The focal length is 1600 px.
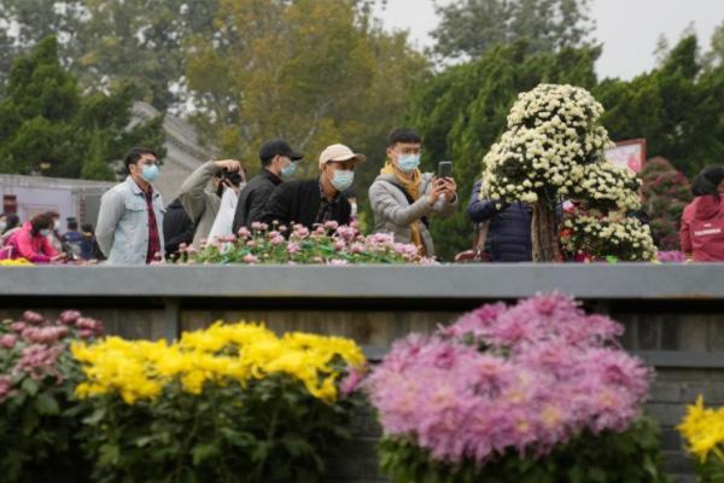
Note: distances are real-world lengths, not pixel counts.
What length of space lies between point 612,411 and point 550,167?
13.1 feet

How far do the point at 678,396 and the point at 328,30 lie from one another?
167ft

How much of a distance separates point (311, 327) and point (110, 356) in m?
1.00

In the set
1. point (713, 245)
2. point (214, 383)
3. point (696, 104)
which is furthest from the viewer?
point (696, 104)

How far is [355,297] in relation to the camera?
679cm

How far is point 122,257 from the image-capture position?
1120 cm

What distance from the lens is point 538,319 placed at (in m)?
5.98

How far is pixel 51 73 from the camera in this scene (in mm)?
51938

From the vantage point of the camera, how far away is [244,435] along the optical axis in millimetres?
6246

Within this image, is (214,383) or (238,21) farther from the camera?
(238,21)

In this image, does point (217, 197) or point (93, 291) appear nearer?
point (93, 291)

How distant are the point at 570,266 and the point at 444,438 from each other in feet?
3.56

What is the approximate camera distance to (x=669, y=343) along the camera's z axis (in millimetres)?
6480

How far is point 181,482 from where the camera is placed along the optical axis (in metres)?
6.36

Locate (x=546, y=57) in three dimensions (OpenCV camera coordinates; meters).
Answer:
(6.18, -6.18, 53.81)

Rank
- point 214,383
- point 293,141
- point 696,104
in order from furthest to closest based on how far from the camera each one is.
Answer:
point 293,141 > point 696,104 > point 214,383

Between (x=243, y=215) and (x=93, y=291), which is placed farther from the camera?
(x=243, y=215)

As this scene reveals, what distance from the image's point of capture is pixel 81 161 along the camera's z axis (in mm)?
50438

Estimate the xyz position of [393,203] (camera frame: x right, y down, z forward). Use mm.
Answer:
(210, -250, 10531)

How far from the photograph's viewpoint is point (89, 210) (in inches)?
1394

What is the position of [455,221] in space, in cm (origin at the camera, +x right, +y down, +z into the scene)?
(254, -54, 4359)

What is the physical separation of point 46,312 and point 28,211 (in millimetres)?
25703

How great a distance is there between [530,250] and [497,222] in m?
0.29
